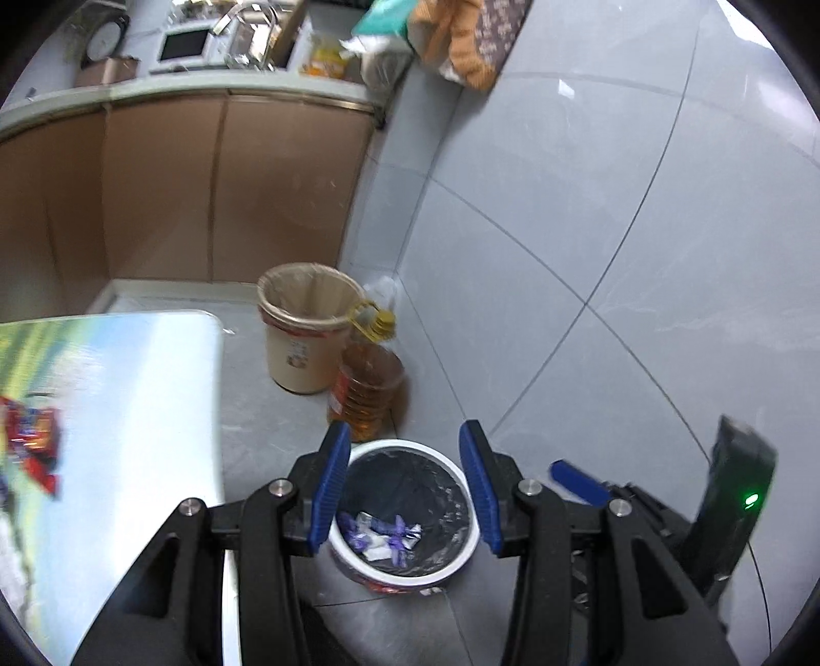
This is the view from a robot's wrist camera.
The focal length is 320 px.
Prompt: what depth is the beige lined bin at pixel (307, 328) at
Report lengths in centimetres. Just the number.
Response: 66.8

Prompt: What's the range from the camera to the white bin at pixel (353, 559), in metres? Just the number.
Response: 0.340

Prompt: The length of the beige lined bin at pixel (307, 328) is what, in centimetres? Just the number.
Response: 35.8

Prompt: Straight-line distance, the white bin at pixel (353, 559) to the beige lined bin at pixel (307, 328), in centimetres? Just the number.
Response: 48.0

